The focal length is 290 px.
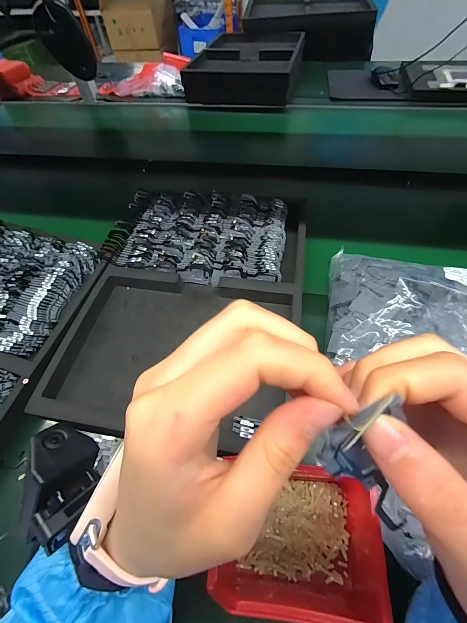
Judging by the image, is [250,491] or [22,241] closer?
[250,491]

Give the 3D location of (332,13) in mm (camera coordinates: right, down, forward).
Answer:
(328, -984, 948)

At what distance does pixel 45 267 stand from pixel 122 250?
0.121m

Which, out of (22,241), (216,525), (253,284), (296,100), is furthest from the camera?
(296,100)

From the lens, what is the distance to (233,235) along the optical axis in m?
0.454

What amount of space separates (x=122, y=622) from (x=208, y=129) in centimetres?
103.6

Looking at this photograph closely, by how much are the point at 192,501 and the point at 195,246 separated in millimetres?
404

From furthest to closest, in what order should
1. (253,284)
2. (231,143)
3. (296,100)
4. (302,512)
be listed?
1. (231,143)
2. (296,100)
3. (253,284)
4. (302,512)

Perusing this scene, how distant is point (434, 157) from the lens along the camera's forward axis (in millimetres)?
736

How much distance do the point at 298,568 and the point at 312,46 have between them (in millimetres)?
1396

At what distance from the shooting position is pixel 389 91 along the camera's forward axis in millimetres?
796

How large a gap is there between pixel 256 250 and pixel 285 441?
1.230 ft

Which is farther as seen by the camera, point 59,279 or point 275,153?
point 275,153

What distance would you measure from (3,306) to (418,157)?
3.213 feet

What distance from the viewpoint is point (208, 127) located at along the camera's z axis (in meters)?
0.883

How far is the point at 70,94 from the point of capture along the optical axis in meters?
0.924

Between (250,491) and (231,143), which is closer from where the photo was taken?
(250,491)

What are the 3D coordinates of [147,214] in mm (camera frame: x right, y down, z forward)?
(-147, -167, 495)

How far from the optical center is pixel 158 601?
18.4cm

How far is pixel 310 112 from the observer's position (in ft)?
2.658

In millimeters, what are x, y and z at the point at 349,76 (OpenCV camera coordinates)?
(356, -718, 881)

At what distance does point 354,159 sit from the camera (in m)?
0.861

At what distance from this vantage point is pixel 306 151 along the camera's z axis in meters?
0.899
